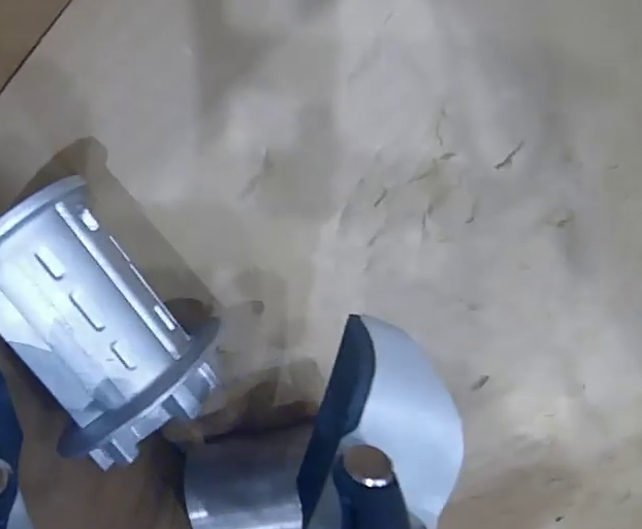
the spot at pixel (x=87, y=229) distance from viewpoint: 13.1 cm
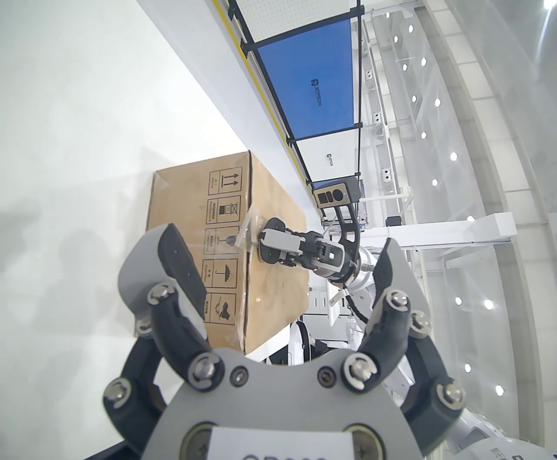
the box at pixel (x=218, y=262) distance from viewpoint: 24.9 cm
